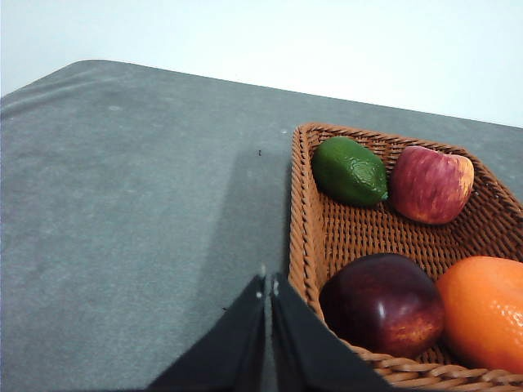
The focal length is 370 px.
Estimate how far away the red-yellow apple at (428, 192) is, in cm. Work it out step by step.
Physical size: about 6.5 cm
Edges: (421, 222), (438, 152)
Size in the image = sqrt((438 - 421)^2 + (222 - 152)^2) = 72 px
Depth = focal length * physical size / size in the image = 370 * 6.5 / 72 = 33.4 cm
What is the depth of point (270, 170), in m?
0.439
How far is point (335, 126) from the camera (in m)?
0.410
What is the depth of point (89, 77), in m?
0.615
